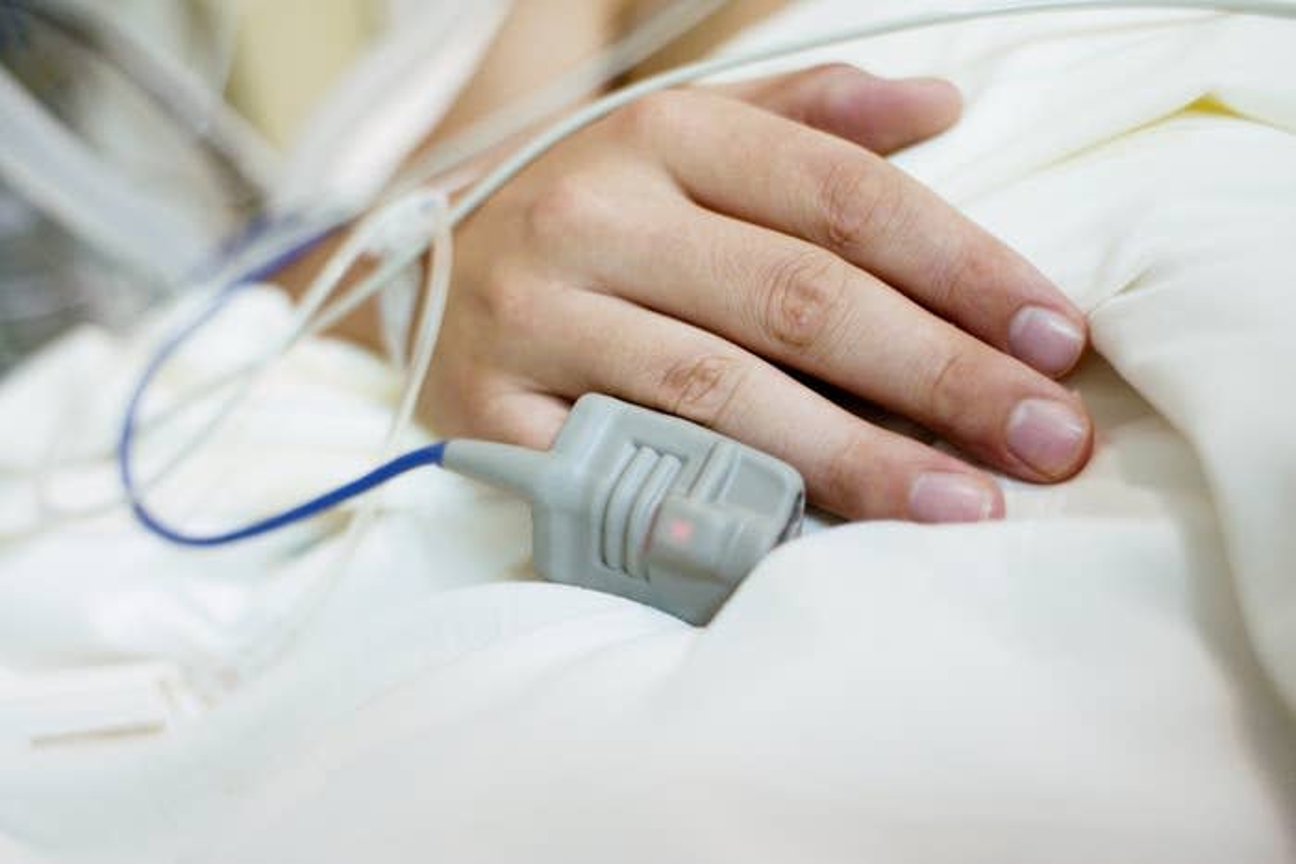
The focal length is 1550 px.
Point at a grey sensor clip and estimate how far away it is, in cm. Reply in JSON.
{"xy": [645, 506], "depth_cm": 25.4}
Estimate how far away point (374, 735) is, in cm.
24.5
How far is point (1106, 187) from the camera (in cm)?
26.8
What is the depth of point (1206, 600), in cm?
22.7
